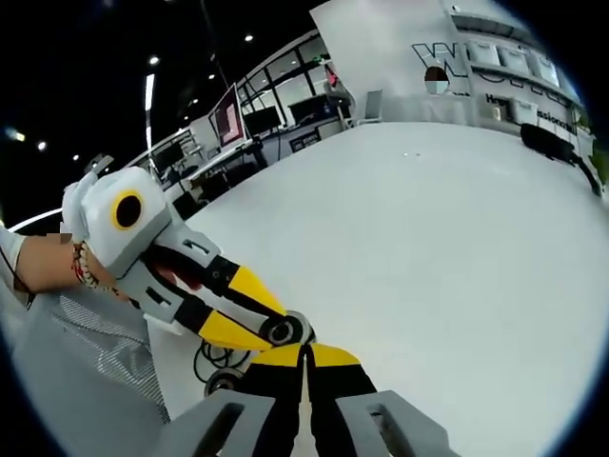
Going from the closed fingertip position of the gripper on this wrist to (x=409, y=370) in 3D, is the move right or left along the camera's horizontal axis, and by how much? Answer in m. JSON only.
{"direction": "right", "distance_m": 0.064}

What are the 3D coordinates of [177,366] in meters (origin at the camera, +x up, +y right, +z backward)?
(-0.126, -0.133, -0.147)

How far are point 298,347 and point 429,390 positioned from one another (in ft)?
0.299

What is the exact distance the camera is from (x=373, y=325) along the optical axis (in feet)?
0.449

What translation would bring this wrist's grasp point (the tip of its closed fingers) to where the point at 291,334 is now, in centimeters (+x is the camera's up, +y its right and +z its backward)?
(-0.2, -1.4, -0.6)

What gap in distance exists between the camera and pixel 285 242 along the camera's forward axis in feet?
0.845

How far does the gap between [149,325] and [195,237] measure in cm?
19.0

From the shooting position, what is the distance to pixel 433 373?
3.58 inches

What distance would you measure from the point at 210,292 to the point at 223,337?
0.130m

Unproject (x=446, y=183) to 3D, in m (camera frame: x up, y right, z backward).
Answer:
(0.096, 0.224, -0.253)

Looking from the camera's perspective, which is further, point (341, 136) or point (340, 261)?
point (341, 136)

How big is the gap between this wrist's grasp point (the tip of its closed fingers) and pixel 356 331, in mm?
36

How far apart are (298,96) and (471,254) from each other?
3.801 m

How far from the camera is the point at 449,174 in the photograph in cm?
27.0

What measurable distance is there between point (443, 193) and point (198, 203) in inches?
144.61

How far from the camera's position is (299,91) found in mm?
2811

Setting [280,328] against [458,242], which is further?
[458,242]

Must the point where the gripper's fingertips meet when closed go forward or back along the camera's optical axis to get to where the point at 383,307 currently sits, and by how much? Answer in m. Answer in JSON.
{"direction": "forward", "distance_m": 0.019}

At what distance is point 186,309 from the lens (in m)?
0.114

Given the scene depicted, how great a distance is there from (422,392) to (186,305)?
166 millimetres

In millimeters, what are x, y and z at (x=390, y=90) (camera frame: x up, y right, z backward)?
(1527, 843, -1446)

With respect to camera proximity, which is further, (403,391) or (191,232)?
(191,232)

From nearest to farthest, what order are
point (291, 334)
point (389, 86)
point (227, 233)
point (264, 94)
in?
point (291, 334), point (227, 233), point (389, 86), point (264, 94)

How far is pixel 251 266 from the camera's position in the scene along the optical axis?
0.793 feet

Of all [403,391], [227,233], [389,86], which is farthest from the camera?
[389,86]

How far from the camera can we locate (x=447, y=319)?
115 millimetres

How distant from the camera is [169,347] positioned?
0.557 feet
